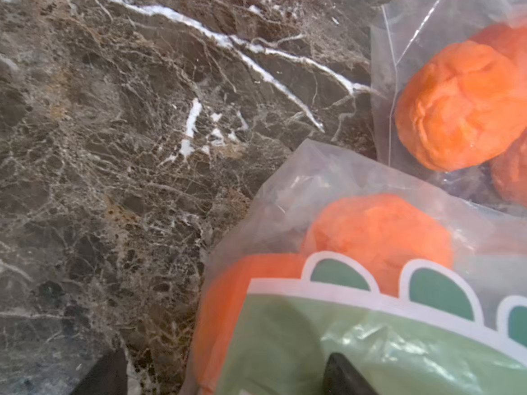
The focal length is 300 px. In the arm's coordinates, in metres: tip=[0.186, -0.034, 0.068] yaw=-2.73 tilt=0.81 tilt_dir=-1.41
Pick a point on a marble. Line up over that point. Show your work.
Marble: at (24, 164)
Going straight down, the gripper lands at: (188, 345)
Error right in the picture ~ -0.090 m
Error up in the picture ~ 0.085 m
Picture right, in the arm's axes = (cos(yaw), sin(yaw)) = (cos(-2.73), sin(-2.73)) = (-0.916, -0.400)
Picture up, in the arm's axes = (-sin(yaw), cos(yaw)) = (0.400, -0.916)
Move = error right * picture right + error up * picture up = -0.090 * (-0.916, -0.400) + 0.085 * (0.400, -0.916) = (0.116, -0.042) m
Goal = tip + move = (0.186, -0.034) + (0.116, -0.042) = (0.302, -0.076) m
Distance to move = sqrt(0.116**2 + (-0.042)**2) = 0.123 m
Already lined up (within 0.02 m)? 0.123 >= 0.02, so no
